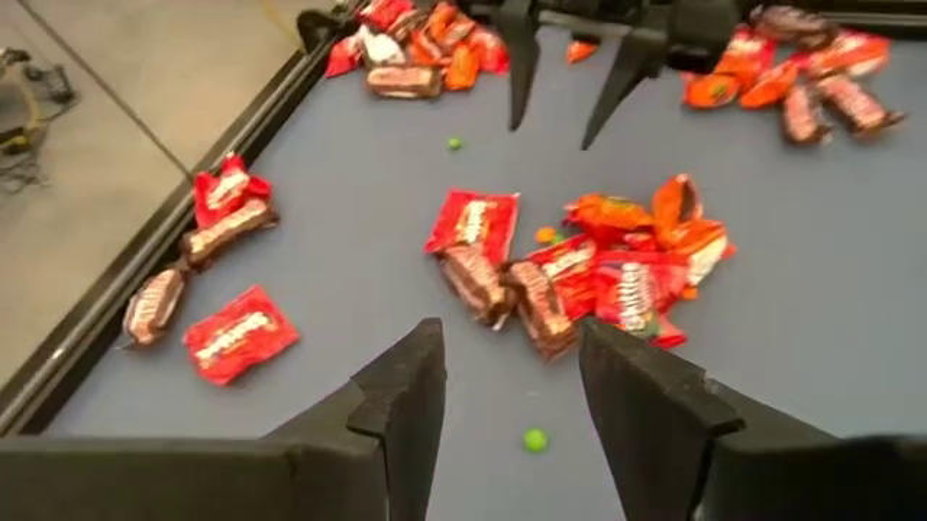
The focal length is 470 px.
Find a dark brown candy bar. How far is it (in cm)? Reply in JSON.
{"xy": [204, 240], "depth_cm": 44.2}
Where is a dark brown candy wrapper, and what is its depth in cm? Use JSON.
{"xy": [542, 311], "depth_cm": 35.6}
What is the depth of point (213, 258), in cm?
45.3
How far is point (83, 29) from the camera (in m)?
2.775
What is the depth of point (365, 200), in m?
0.479
